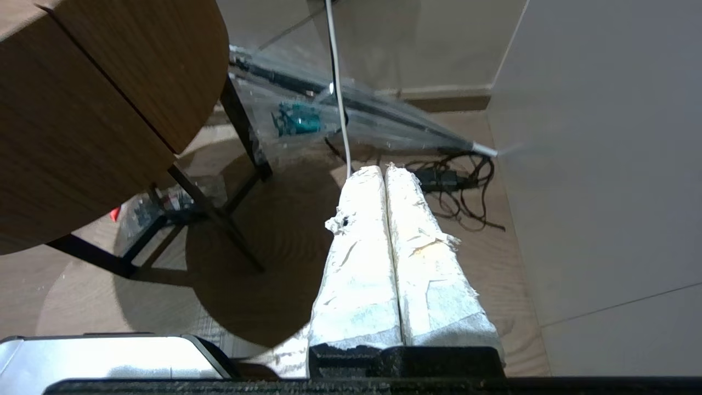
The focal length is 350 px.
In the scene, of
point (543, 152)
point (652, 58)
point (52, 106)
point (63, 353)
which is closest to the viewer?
point (52, 106)

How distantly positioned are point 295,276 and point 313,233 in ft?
0.321

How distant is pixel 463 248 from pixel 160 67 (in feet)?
2.022

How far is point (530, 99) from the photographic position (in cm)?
62.3

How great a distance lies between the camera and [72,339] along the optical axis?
0.440 metres

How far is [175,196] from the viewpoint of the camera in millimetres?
790

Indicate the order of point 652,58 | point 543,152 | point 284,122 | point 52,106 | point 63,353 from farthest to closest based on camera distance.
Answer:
point 284,122 → point 543,152 → point 63,353 → point 652,58 → point 52,106

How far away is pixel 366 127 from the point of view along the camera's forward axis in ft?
2.533

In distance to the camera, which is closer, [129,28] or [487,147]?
[129,28]

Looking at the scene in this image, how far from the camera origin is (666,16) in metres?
0.338

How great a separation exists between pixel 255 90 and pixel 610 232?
650mm

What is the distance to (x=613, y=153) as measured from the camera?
0.419 m

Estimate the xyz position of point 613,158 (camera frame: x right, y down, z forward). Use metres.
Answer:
(0.322, -0.051, 0.419)

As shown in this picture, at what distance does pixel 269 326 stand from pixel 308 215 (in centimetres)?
23.7

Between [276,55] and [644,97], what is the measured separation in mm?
598

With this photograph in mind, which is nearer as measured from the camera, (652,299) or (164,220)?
(652,299)

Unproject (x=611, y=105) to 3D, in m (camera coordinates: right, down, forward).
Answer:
(0.318, -0.115, 0.416)

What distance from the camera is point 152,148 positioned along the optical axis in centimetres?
30.1

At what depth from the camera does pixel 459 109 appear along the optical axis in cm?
84.8

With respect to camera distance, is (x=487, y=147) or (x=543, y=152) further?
(x=487, y=147)

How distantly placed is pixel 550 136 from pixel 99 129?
594mm

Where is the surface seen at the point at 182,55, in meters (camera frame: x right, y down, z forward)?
(-0.141, -0.123, 0.295)

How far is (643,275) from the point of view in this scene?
0.386 metres
